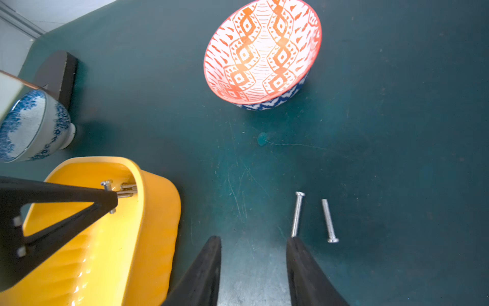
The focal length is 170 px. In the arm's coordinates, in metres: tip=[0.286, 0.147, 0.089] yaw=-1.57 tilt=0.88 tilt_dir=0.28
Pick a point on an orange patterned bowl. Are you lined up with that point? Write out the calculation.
Orange patterned bowl: pixel (263, 46)
Going straight down, the gripper lands at: (274, 237)
Offset right in the picture ≈ 0.000 m
Offset up in the picture ≈ 0.203 m
Picture right, in the arm's axes = (cos(yaw), sin(yaw)) = (cos(-1.57), sin(-1.57)) = (0.001, -1.000)
Picture up, in the arm's axes = (-sin(yaw), cos(yaw)) = (1.000, 0.001)
Move = offset right · picture right + offset up · picture up = 0.000 · (0.001, -1.000) + 0.203 · (1.000, 0.001) = (0.203, 0.000) m
New position = tip + move = (0.286, 0.147) + (0.203, 0.000) = (0.489, 0.147) m
Distance to move = √(0.203² + 0.000²) = 0.203 m
Lined up (within 0.02 m)? 0.203 ≥ 0.02, so no
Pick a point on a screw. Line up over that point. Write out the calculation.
Screw: pixel (333, 239)
Going straight down, the gripper lands at: (274, 237)
Offset right in the picture ≈ 0.051 m
Offset up in the picture ≈ 0.001 m
Picture right, in the arm's axes = (cos(yaw), sin(yaw)) = (cos(-1.57), sin(-1.57)) = (0.001, -1.000)
Picture up, in the arm's axes = (-sin(yaw), cos(yaw)) = (1.000, 0.001)
Move = offset right · picture right + offset up · picture up = 0.051 · (0.001, -1.000) + 0.001 · (1.000, 0.001) = (0.001, -0.051) m
New position = tip + move = (0.286, 0.147) + (0.001, -0.051) = (0.287, 0.096) m
Distance to move = √(0.001² + (-0.051)²) = 0.051 m
Lined up already (within 0.02 m)? 0.051 ≥ 0.02, so no
